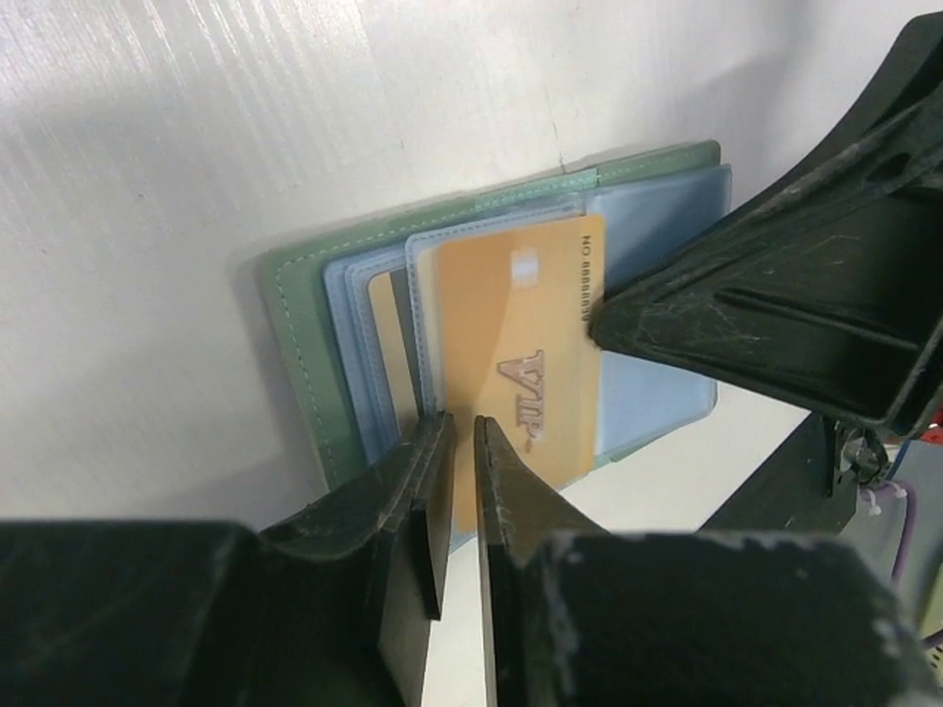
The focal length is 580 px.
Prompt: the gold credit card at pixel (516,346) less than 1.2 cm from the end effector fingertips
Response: Nope

